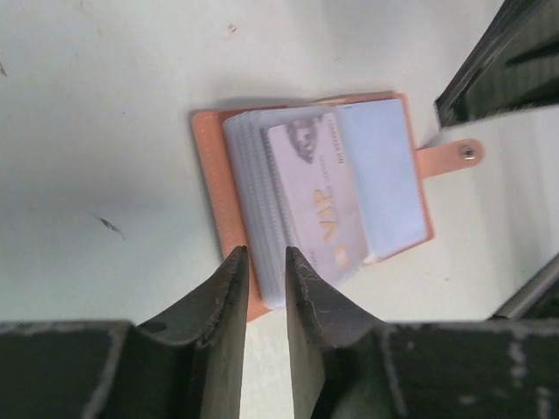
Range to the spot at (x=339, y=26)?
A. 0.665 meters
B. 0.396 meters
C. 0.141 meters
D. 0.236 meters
D
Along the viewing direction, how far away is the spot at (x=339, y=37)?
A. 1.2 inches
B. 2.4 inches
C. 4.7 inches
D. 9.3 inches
D
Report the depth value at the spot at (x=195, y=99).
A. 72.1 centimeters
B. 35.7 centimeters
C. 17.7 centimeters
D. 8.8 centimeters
C
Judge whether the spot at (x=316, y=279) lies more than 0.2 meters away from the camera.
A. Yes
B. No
B
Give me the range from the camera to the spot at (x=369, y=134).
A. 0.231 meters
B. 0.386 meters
A
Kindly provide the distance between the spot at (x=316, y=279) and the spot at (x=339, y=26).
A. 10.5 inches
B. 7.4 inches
B
